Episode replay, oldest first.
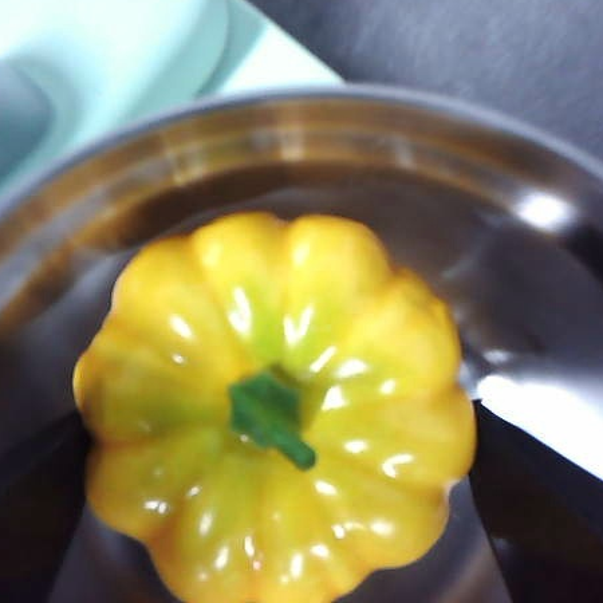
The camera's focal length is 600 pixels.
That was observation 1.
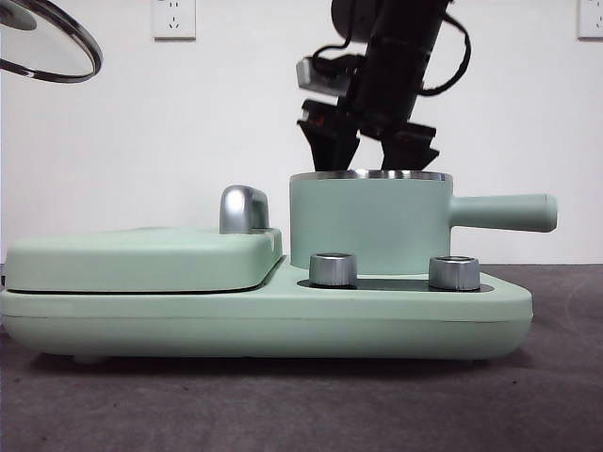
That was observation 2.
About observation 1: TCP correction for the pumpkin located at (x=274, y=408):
0.1 centimetres left, 1.5 centimetres up
